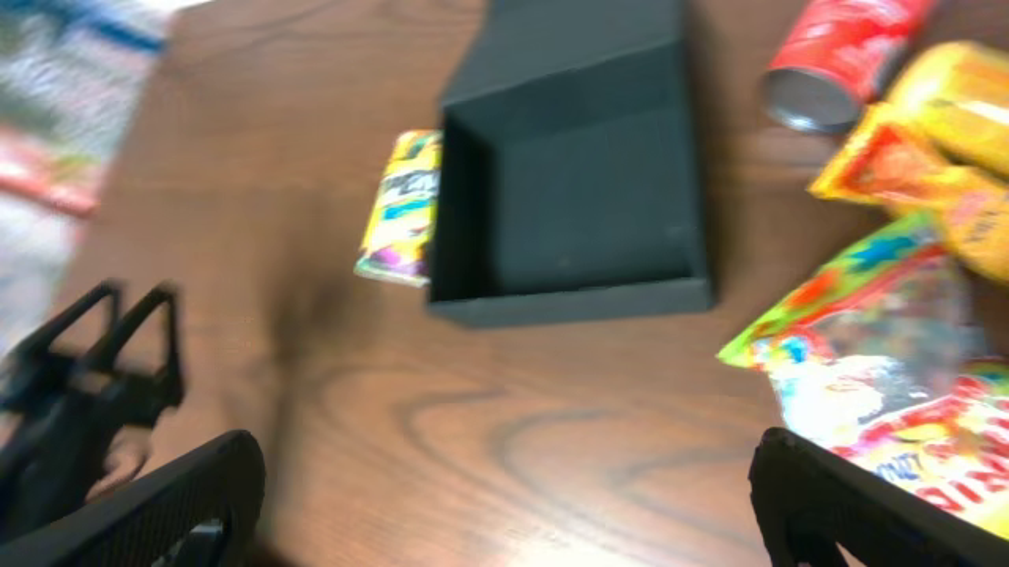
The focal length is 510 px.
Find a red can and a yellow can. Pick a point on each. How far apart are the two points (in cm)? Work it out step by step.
Red can: pixel (836, 63), depth ≈ 31.5 cm
Yellow can: pixel (951, 88), depth ≈ 29.4 cm
Gap in the image plane ≈ 5.7 cm
Depth gap = 31.5 - 29.4 = 2.1 cm
Straight-line distance = √(gap in the image plane² + depth gap²) = √(5.7² + 2.1²) = 6.1 cm
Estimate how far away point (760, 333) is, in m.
0.333
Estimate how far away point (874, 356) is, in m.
0.288
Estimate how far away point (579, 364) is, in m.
0.399
